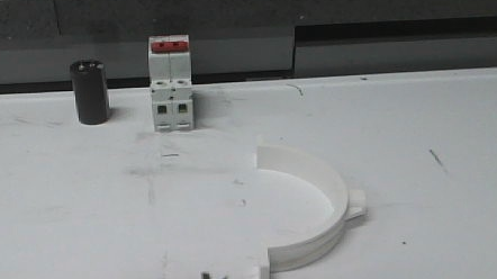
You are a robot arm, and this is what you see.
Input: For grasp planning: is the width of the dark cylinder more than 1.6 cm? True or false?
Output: true
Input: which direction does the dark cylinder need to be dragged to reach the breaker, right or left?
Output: right
